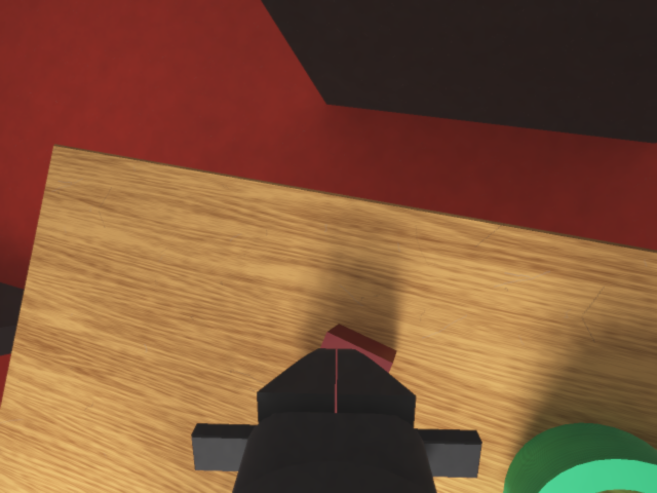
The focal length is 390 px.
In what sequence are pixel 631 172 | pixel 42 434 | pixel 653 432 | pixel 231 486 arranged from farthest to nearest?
1. pixel 631 172
2. pixel 42 434
3. pixel 231 486
4. pixel 653 432

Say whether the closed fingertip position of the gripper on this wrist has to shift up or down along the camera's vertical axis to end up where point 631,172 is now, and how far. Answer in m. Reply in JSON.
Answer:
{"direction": "up", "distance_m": 0.222}

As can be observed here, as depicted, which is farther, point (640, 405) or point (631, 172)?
point (631, 172)

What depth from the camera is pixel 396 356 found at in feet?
0.919

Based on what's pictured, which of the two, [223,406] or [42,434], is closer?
[223,406]

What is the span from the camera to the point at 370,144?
1.078 metres

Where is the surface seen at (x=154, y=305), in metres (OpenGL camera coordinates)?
(-0.145, -0.049, -0.330)

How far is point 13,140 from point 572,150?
5.760 feet

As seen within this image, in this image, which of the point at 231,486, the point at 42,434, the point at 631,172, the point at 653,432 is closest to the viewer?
the point at 653,432

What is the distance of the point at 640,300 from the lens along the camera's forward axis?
0.246 metres

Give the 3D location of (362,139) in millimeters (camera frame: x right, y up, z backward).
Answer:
(94, 294, -1083)

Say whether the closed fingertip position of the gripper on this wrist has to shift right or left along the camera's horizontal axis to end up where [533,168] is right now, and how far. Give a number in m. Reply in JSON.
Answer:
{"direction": "right", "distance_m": 0.503}

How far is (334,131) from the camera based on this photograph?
1.104 metres

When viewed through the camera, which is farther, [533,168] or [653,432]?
[533,168]

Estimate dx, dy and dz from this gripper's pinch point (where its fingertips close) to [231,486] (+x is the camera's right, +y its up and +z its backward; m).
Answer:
(-0.079, -0.139, -0.132)

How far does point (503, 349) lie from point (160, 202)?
28.8 cm

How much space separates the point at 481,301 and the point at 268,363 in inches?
6.42

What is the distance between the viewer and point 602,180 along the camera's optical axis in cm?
93.9

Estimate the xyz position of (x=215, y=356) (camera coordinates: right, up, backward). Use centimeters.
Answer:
(-9.0, -8.8, -31.4)

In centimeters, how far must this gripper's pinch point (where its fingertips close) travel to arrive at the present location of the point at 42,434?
33.6

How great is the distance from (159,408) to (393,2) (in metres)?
0.626

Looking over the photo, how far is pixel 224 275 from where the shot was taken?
0.315 m

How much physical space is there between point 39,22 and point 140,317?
159.3 centimetres

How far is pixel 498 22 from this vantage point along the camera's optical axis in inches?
23.59

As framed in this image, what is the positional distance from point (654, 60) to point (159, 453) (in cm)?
84.1

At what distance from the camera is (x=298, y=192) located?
30.3 cm

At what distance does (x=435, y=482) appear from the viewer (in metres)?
0.270
